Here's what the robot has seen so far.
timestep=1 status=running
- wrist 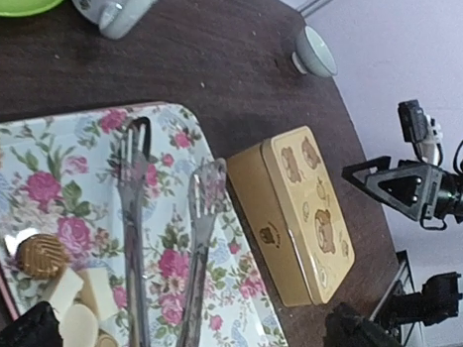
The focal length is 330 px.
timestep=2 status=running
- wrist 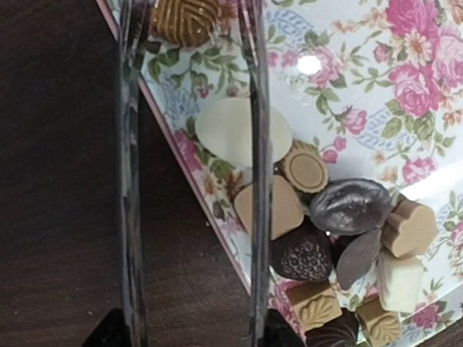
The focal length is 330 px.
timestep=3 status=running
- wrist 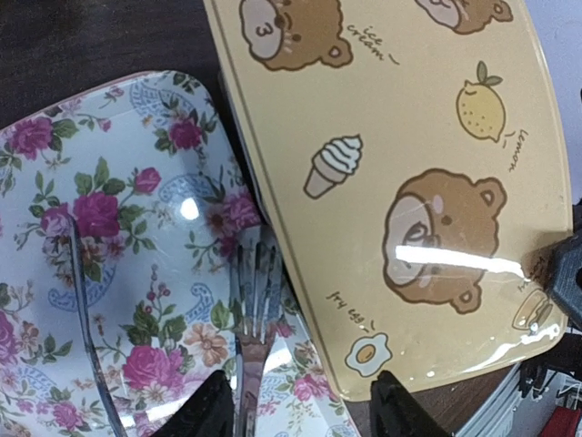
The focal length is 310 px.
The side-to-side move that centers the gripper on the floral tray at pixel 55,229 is 11.8 centimeters left.
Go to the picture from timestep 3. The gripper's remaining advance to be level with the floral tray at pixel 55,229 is 4.0 centimeters.
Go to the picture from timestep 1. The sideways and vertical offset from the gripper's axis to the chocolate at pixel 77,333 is 7.1 centimeters left and 9.0 centimeters down.
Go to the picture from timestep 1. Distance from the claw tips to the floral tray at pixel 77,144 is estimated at 18.8 centimeters.
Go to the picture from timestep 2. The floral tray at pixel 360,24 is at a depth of 13.6 centimeters.
